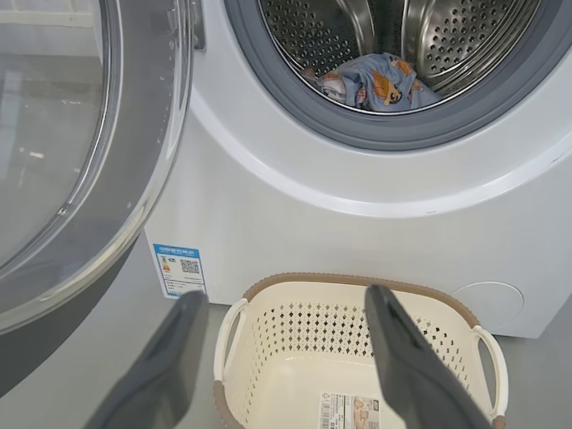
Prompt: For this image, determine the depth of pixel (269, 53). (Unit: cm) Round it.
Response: Around 39 cm

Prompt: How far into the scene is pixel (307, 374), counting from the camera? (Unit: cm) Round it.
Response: Around 53 cm

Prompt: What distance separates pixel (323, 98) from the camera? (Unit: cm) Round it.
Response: Around 44 cm

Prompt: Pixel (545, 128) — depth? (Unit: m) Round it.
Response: Around 0.38 m

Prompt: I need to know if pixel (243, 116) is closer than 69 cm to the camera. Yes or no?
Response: Yes

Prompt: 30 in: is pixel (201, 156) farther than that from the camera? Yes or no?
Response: No

